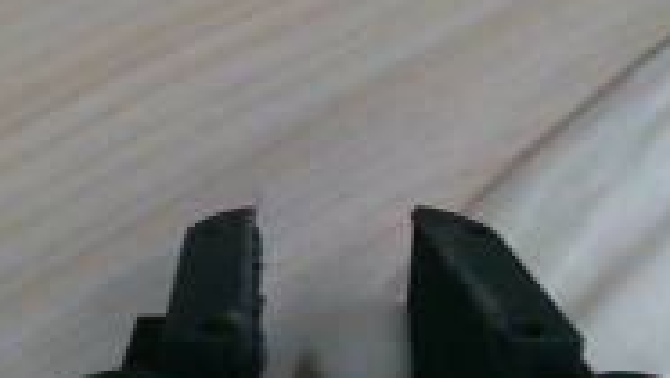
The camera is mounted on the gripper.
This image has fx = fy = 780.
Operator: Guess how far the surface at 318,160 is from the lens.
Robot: 13.2cm.
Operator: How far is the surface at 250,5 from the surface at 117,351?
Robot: Around 7.1cm, point to point.
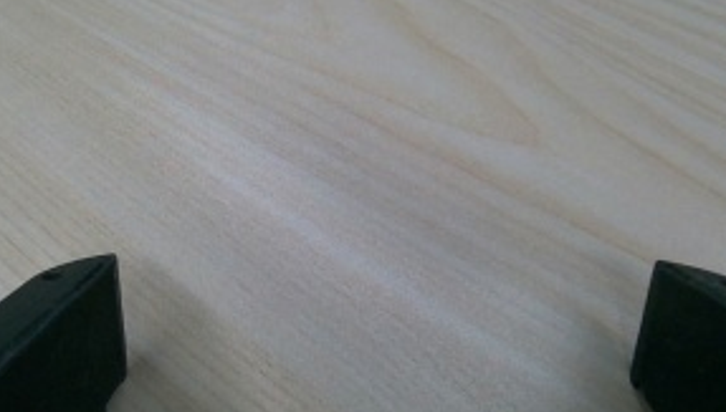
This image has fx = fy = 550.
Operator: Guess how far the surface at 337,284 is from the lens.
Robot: 10.5cm.
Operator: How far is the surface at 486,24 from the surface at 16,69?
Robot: Around 11.7cm, point to point.
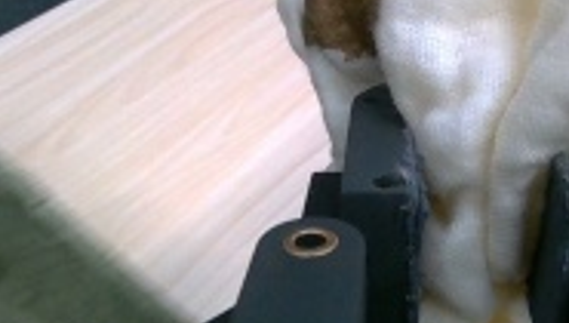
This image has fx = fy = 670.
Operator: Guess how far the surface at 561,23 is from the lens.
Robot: 7.9cm.
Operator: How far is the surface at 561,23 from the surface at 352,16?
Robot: Around 3.4cm, point to point.
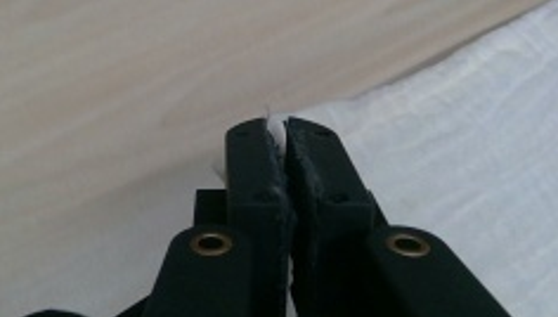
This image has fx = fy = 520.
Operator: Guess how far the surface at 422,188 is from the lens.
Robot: 16.9cm.
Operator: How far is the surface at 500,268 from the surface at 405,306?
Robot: Around 10.8cm, point to point.
